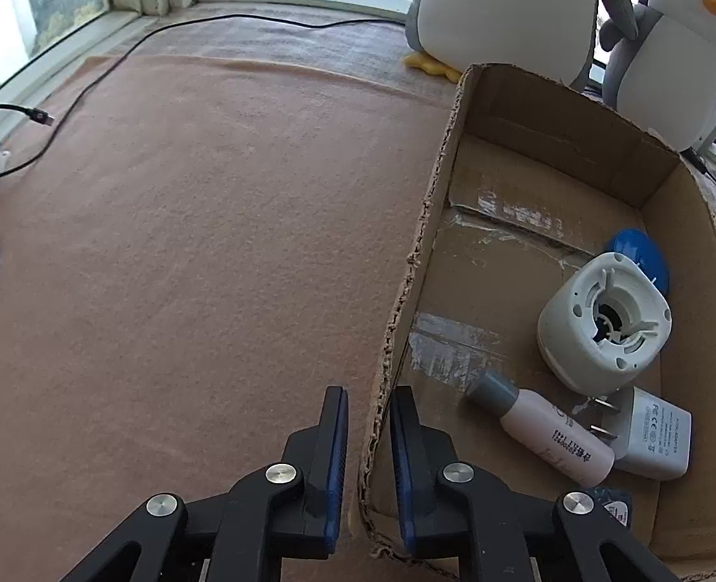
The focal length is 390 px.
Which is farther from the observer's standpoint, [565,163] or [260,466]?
[565,163]

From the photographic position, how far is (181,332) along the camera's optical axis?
0.540 feet

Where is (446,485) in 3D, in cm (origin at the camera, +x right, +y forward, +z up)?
(1.8, 7.0, -3.9)

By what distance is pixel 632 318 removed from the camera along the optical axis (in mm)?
138

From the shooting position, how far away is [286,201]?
0.209 metres

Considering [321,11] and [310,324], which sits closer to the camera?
[310,324]

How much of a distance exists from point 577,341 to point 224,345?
14.5cm

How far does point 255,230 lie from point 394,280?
0.251ft

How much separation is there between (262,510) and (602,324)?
148 millimetres

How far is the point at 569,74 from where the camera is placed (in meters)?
0.275

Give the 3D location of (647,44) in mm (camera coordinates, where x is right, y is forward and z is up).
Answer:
(267, 233, 233)

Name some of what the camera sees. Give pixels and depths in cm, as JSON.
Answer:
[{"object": "cardboard box", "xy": [693, 230], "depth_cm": 17.4}]

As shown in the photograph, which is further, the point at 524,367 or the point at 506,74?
the point at 506,74

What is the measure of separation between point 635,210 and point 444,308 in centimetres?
19.4

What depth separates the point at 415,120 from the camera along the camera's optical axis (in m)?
0.262

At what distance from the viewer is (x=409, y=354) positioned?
6.44 inches

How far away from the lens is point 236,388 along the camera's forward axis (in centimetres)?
15.5

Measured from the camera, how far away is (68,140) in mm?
229
